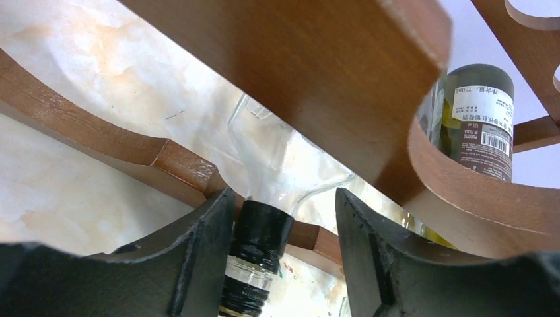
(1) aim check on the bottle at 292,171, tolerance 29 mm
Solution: no
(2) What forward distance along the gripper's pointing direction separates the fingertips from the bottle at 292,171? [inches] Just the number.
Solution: 2.0
